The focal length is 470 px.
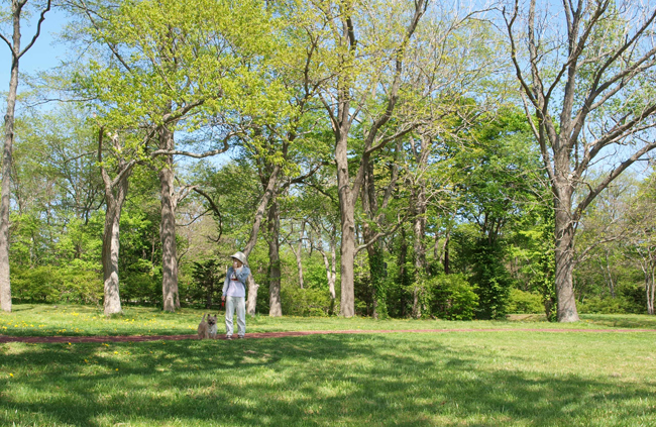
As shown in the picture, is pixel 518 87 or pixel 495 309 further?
pixel 495 309

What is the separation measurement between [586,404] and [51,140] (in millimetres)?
40012

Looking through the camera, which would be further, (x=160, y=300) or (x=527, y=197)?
(x=160, y=300)

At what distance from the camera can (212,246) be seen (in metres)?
36.9

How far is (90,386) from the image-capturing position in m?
5.02

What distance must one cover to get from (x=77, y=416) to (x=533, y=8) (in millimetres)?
22907

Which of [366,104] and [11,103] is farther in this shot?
[366,104]

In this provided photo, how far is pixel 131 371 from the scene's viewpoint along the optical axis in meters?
6.18

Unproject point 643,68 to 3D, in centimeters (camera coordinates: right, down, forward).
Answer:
(1308, -603, 1947)

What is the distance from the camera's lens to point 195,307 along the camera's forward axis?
110 feet

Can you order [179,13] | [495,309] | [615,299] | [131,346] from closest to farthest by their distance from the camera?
[131,346] < [179,13] < [495,309] < [615,299]

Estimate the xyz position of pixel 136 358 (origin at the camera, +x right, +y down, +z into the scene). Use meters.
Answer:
(-2.82, 2.15, 6.93)

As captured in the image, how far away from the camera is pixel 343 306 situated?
22.5m

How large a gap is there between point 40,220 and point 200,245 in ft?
48.1

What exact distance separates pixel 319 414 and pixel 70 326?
30.7ft

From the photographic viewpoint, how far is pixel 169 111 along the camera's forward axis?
17.9 m

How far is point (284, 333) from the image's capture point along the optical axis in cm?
1243

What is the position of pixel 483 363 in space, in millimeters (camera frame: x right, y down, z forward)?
(2593, 2501, 7809)

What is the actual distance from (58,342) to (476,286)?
79.7ft

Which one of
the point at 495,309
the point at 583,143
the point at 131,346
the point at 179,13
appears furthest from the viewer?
the point at 495,309

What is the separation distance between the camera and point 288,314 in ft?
102

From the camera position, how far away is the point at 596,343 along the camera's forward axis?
11898 mm

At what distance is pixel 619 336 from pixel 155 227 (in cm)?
3088
